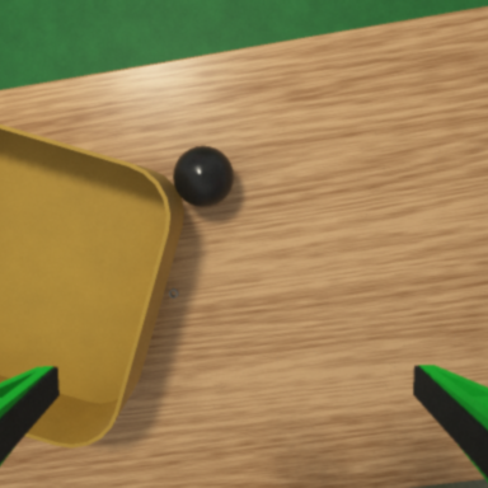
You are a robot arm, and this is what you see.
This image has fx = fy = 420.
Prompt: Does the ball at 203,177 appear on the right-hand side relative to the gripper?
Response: no

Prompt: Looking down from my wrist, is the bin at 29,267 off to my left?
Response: yes

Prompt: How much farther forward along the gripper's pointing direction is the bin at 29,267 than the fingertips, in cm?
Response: around 35.1 cm

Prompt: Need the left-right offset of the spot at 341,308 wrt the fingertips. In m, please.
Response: right by 0.120 m

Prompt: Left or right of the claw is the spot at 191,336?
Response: left

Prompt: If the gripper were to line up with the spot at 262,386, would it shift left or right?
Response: right

